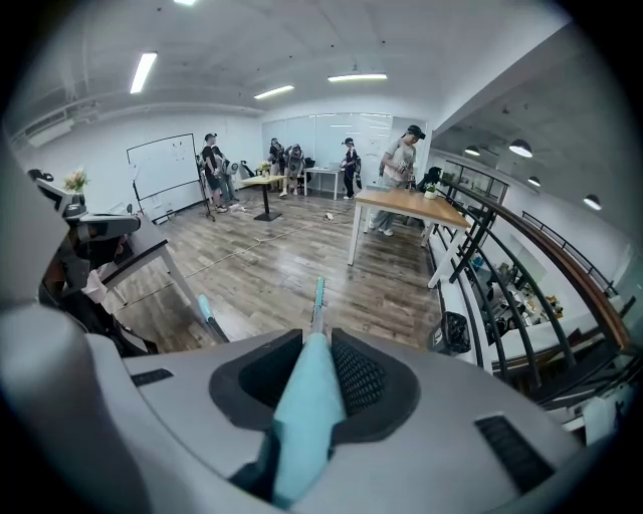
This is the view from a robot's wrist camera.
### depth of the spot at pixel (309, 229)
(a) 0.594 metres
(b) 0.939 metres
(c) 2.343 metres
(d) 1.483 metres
c

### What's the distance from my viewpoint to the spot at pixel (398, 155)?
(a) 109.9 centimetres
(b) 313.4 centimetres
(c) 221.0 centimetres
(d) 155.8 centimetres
d

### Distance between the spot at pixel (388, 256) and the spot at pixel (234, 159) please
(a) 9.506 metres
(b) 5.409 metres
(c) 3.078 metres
b

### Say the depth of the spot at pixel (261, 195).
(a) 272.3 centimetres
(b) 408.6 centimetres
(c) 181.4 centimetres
b

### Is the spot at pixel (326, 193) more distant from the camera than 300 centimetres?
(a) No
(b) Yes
b

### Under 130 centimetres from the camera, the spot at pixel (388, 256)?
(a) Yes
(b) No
b

